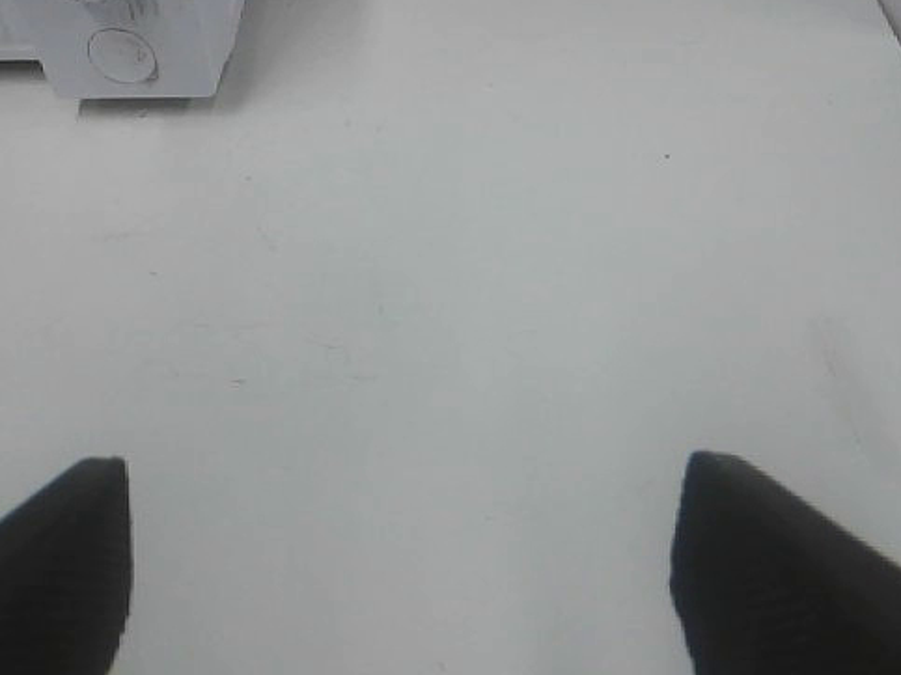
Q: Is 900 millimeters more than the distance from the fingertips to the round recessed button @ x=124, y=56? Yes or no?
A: yes
